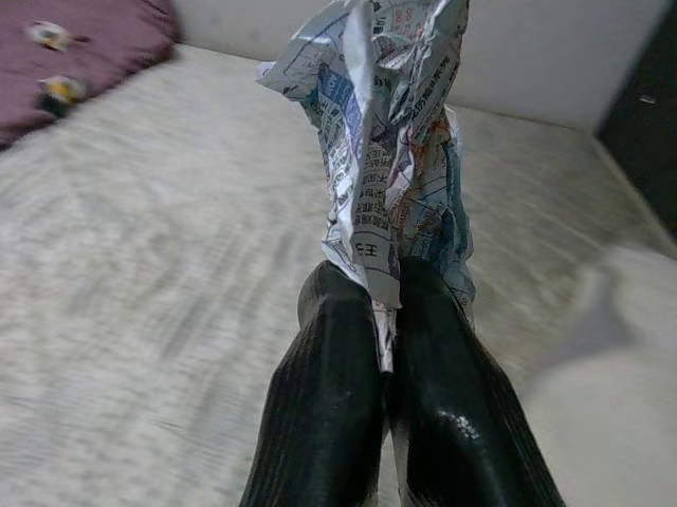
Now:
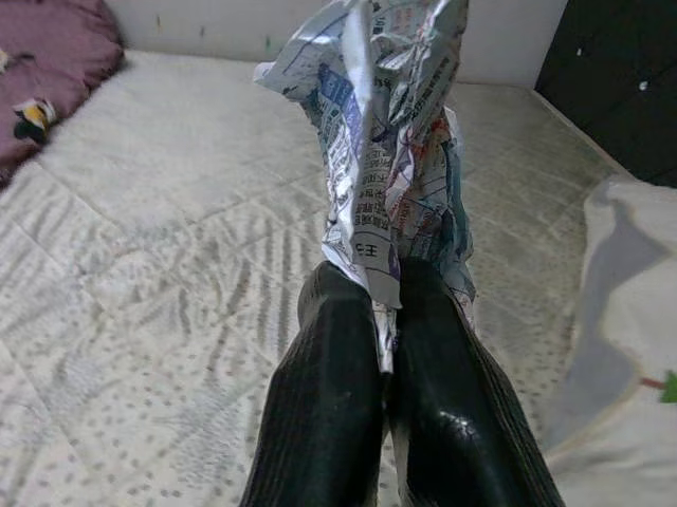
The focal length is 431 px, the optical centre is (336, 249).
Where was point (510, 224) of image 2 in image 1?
[495, 273]
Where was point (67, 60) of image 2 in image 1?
[115, 46]
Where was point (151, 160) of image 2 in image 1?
[149, 146]
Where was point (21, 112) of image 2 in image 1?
[44, 85]
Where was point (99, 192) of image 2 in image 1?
[85, 168]
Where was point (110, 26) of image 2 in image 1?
[167, 20]
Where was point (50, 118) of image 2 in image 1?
[76, 95]
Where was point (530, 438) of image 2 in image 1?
on the gripper
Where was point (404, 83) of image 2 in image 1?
moved
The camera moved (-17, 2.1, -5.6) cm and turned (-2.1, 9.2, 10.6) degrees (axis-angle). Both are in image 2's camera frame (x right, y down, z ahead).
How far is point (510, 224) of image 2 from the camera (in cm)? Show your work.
Match in image 1: (495, 273)
Lens distortion: small
With the camera's turn undone = (495, 273) rotated by (2.1, -9.2, -10.6) degrees = (421, 234)
Shift in x = 421 − 510 = -89 px
Pixels from centre = 421 − 336 = 85 px
Depth = (focal length × move right − pixels from centre × move ahead) ÷ shift = (431 × (-17) − 85 × (-5.6)) ÷ (-89) = (-7327 − (-476)) ÷ (-89) = -6851 ÷ (-89) = 77.0 cm
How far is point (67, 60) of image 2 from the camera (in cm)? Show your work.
Match in image 1: (115, 46)
Lens distortion: small
With the camera's turn undone = (115, 46) rotated by (2.1, -9.2, -10.6) degrees = (-28, 59)
Shift in x = -28 − 67 = -95 px
Pixels from centre = -28 − 336 = -364 px
Depth = (focal length × move right − pixels from centre × move ahead) ÷ shift = (431 × (-17) − (-364) × (-5.6)) ÷ (-95) = (-7327 − 2038.4) ÷ (-95) = -9365.4 ÷ (-95) = 98.6 cm
